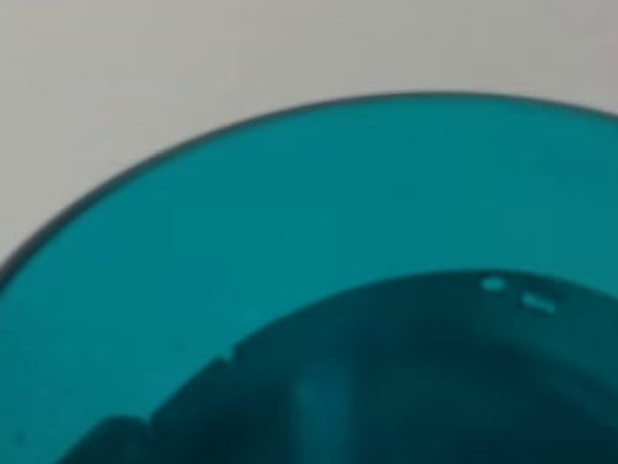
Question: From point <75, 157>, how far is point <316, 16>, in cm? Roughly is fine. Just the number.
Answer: 9

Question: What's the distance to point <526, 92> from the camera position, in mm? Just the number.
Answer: 270

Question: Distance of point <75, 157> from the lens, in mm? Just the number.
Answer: 282

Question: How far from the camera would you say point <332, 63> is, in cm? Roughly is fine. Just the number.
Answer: 30

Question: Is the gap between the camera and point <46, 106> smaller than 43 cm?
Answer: yes

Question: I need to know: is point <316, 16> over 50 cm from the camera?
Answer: no

